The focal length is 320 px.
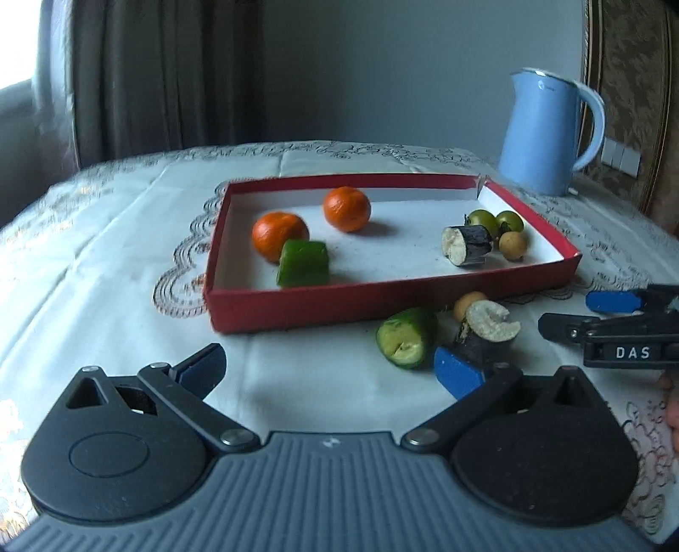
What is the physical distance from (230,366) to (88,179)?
0.537 metres

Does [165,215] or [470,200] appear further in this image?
[470,200]

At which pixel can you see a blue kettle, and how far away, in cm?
(547, 135), 42.4 cm

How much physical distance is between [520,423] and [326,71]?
129.0cm

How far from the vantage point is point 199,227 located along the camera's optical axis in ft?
0.990

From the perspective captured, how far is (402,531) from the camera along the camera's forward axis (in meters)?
0.036

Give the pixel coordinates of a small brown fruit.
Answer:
(467, 302)

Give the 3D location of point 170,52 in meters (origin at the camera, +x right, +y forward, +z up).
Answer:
(-0.457, 0.657, 0.619)

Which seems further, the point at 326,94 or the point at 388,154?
the point at 326,94

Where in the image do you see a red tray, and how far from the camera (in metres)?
(339, 307), 0.186 metres

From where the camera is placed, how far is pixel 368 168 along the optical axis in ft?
1.564

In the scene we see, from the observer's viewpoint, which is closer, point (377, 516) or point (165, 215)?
point (377, 516)

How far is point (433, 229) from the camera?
0.310 meters

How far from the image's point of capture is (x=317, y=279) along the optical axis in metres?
0.211

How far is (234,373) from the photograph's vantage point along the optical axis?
0.536 ft

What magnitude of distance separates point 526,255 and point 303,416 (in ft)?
0.857

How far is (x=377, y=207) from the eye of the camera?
1.120 feet

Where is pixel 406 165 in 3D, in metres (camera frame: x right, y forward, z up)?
(0.123, 0.490, 0.171)

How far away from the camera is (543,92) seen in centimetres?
39.4

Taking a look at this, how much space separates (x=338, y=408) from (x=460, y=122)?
121.0 cm
